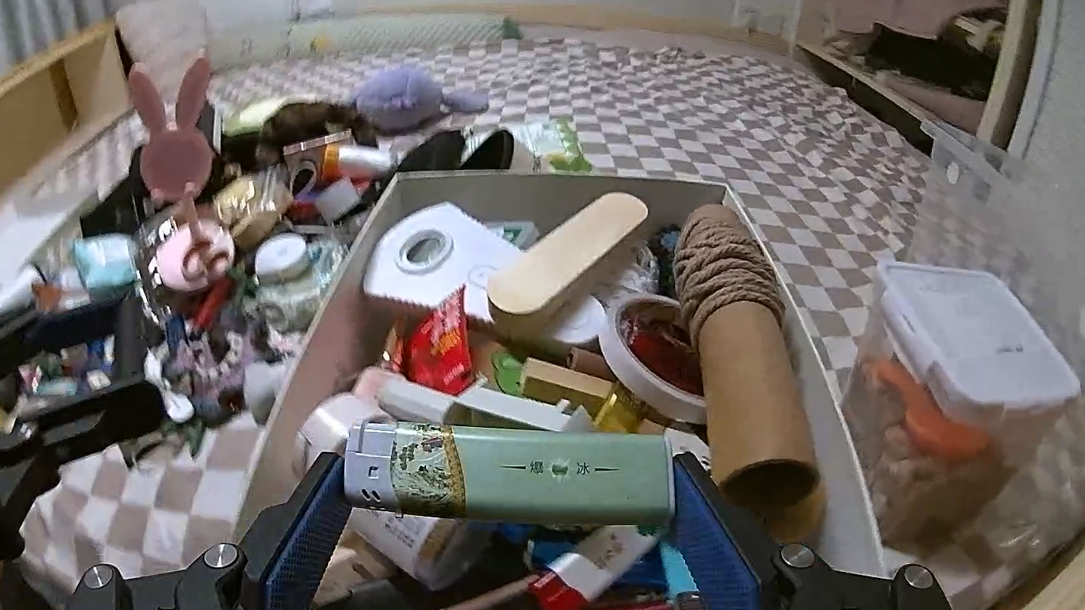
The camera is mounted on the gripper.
Input: Which sits closer to the camera, the red packet or the pink rabbit stand, in this frame?
Output: The red packet.
Input: Estimate the camera's range to the pale green lighter. Give it in centimeters.
Output: 10.1 centimeters.
Input: Need the closer of the wooden paddle and the tape roll to the camera.
Output: The tape roll.
Input: the wooden paddle how wide
Give it in centimeters.
Output: 4.3 centimeters.
Input: Seen from the camera, which is farther off, the cardboard tube or the checked cloth?
Output: The checked cloth.
